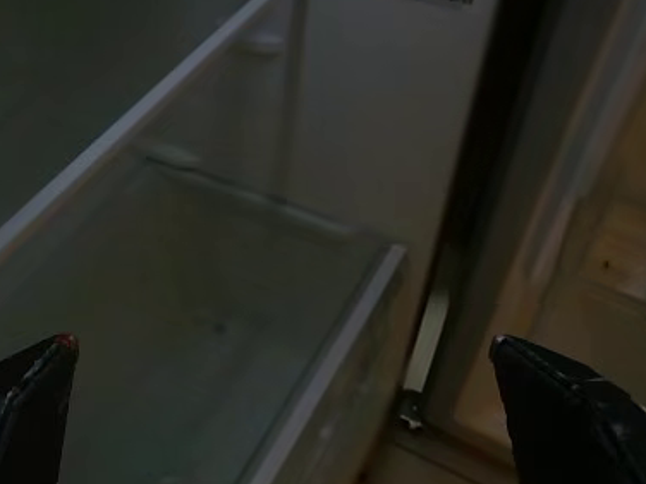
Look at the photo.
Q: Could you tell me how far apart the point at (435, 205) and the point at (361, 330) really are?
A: 10.0 centimetres
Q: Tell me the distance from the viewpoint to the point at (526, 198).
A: 44.9 centimetres
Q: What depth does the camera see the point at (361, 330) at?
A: 47.4 centimetres
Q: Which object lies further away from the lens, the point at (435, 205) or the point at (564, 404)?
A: the point at (435, 205)
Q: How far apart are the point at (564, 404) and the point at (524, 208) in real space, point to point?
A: 38.2 centimetres
